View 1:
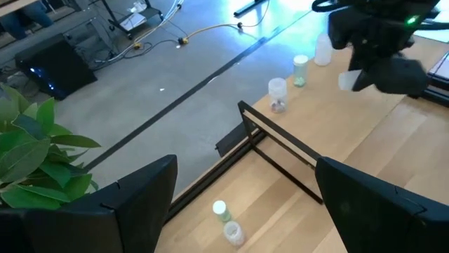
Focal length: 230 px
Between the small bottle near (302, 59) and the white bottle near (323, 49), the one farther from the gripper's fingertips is the white bottle.
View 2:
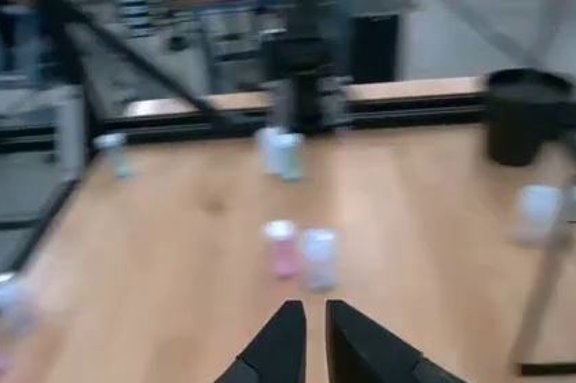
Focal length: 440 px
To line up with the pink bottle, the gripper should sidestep left.
